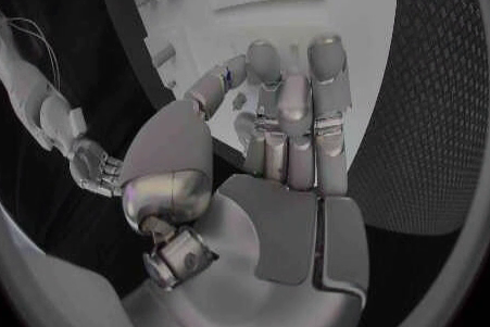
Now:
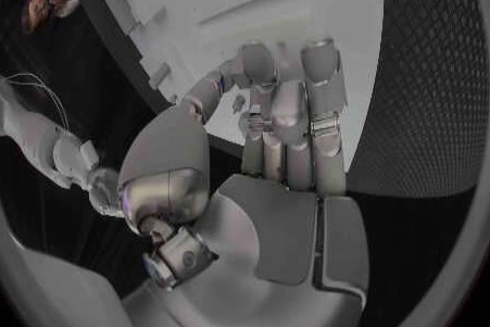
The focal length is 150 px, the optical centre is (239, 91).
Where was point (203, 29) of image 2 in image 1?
[218, 18]
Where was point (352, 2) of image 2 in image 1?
[366, 23]
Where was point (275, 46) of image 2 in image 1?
[286, 48]
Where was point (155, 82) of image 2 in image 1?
[157, 62]
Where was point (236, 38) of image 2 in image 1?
[250, 33]
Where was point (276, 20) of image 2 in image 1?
[292, 24]
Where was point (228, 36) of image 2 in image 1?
[242, 30]
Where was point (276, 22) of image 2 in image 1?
[292, 26]
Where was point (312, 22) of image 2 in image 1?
[326, 34]
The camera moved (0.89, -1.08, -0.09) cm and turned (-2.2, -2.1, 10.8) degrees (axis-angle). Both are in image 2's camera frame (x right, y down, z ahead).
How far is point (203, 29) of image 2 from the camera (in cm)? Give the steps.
In image 1: (218, 18)
Lens distortion: too large to triangulate
Depth by eye ≈ 15.1 cm
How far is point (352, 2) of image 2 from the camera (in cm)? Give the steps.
In image 1: (366, 23)
Lens distortion: too large to triangulate
Depth by eye ≈ 7.5 cm
